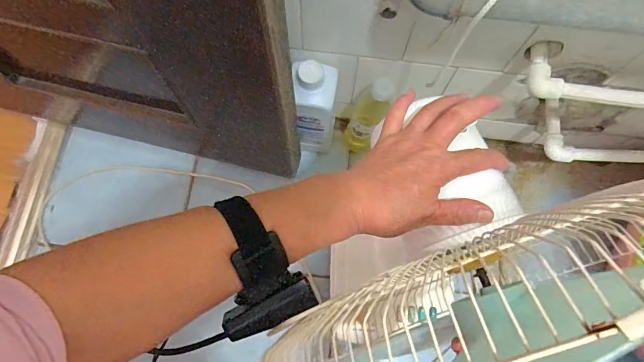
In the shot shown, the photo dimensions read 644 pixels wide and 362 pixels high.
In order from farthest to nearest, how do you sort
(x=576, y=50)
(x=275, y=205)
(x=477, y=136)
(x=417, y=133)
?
(x=576, y=50)
(x=477, y=136)
(x=417, y=133)
(x=275, y=205)

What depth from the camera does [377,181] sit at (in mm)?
309

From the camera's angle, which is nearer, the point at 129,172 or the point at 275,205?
the point at 275,205

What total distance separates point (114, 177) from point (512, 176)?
771 mm

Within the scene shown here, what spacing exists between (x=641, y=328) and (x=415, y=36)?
0.481 m

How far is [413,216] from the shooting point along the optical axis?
0.306 meters

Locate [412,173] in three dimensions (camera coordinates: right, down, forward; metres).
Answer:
(0.072, -0.006, 0.313)

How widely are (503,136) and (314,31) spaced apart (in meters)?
0.424

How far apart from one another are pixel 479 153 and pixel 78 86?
0.758 metres

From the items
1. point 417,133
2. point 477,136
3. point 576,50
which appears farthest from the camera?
point 576,50

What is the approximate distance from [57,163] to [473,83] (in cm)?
77.0

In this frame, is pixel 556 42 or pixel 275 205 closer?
pixel 275 205

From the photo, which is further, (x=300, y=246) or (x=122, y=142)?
(x=122, y=142)

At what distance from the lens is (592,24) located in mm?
384

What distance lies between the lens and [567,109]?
694 millimetres

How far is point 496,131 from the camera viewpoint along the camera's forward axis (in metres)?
0.741

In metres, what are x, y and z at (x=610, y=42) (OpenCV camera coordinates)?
(0.361, -0.174, 0.496)

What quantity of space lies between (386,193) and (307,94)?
0.326 metres

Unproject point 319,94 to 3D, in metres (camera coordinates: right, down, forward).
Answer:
(-0.004, -0.130, 0.598)

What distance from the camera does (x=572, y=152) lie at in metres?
0.645

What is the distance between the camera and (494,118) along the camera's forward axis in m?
0.713

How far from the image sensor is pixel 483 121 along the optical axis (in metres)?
0.725

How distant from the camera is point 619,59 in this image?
52.0 centimetres
